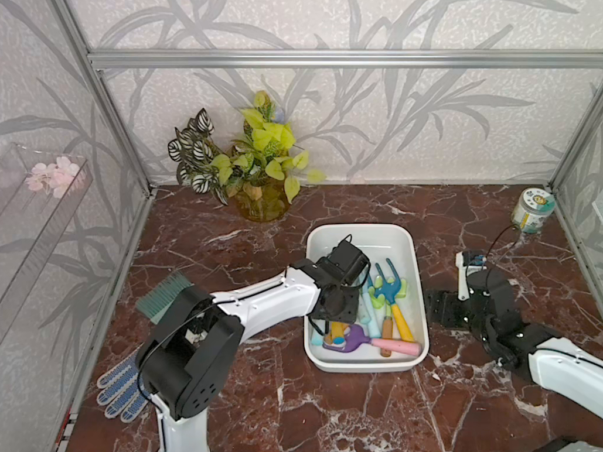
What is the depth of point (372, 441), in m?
0.807
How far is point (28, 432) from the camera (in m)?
0.803
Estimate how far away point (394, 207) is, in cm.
118.4
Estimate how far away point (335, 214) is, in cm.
116.6
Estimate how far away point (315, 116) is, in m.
1.106
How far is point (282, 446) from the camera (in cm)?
79.8
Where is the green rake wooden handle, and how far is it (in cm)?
(379, 298), 97.1 cm
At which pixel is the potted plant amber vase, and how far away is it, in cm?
(257, 175), 101.5 cm
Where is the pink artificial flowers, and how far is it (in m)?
(55, 178), 0.782 m
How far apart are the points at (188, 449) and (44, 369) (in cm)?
45.3
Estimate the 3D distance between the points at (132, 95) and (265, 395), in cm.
76.8
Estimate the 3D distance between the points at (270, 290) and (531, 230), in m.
0.803
